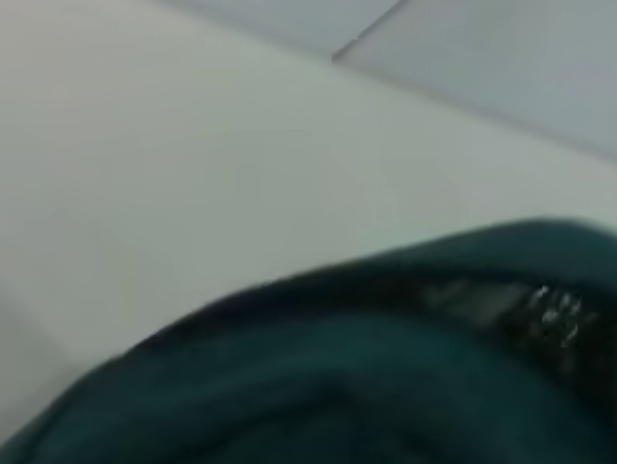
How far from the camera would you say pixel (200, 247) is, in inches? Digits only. 17.3
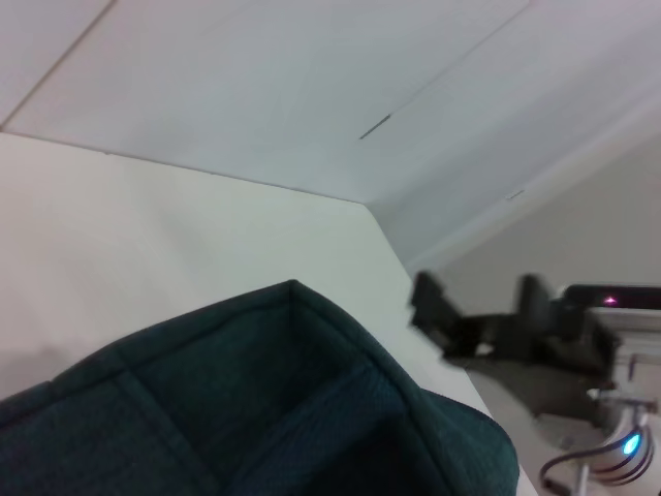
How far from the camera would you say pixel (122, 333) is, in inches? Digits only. 16.5
